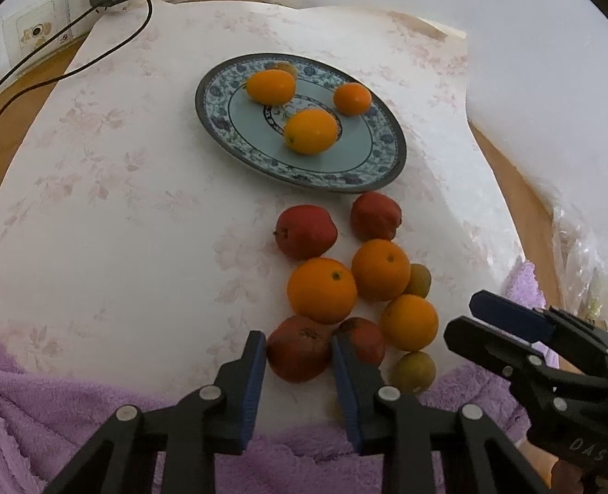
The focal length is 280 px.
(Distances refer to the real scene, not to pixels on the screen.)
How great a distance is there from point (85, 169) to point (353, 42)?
39.1cm

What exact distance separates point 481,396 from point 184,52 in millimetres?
406

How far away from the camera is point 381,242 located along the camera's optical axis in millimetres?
153

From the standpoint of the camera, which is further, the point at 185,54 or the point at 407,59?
the point at 407,59

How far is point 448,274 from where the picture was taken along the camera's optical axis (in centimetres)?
20.1

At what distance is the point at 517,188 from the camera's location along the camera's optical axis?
332mm

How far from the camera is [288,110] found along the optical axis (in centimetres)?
21.3

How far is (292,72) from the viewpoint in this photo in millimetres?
216

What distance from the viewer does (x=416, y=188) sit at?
0.753 feet

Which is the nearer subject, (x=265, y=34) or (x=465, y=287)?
(x=465, y=287)

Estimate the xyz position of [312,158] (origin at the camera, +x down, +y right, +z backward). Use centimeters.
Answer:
(-6.4, 0.6, -19.5)

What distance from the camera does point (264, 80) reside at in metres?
0.187

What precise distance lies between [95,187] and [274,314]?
0.140 m

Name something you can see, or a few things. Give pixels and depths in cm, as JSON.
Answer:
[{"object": "blue patterned plate", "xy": [366, 168], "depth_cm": 20.6}, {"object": "dark red apple", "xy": [298, 348], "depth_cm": 11.2}]

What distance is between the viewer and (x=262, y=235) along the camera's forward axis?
0.163 metres

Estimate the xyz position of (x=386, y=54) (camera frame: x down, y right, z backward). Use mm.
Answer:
(-295, 126, -339)

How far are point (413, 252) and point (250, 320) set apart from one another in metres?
0.128

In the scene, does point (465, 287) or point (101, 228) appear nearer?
point (101, 228)
